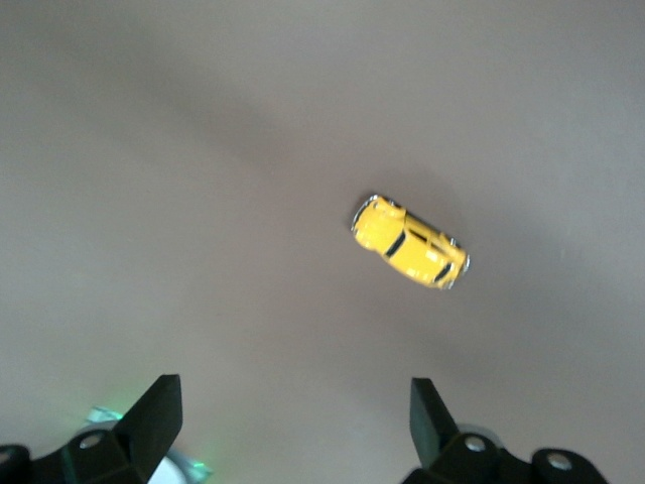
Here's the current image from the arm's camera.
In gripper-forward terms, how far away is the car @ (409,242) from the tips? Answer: Estimated 17.8 cm.
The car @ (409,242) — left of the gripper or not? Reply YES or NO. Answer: NO
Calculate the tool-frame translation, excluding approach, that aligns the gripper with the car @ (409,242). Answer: It's 8.5 cm right and 4.0 cm up.
